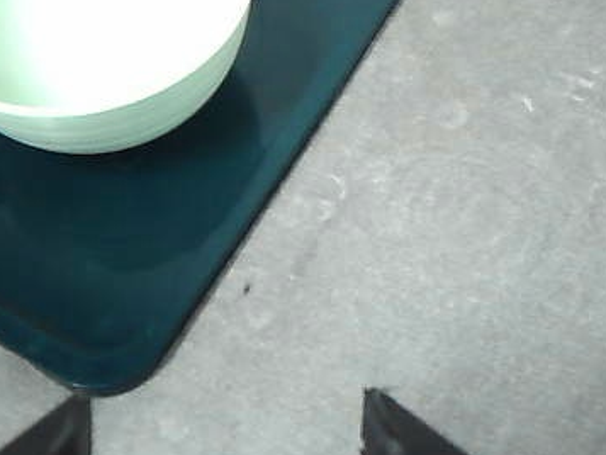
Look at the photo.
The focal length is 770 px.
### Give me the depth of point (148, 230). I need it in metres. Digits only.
0.300

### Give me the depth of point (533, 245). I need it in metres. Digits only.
0.304

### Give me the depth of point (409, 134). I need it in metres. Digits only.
0.330

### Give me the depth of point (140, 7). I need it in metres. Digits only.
0.345

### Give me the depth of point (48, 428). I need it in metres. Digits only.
0.107

